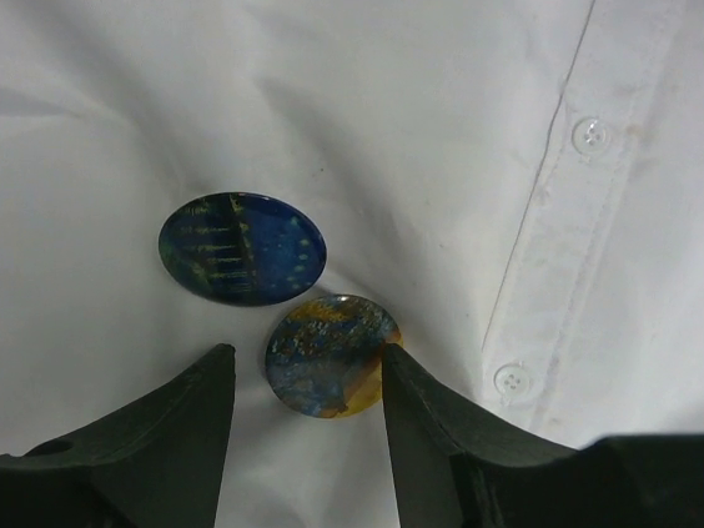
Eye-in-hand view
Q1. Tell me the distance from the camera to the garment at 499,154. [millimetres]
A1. 142 millimeters

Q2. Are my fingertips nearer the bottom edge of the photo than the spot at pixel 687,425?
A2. no

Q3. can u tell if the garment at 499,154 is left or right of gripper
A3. right

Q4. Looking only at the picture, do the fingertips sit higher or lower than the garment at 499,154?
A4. lower

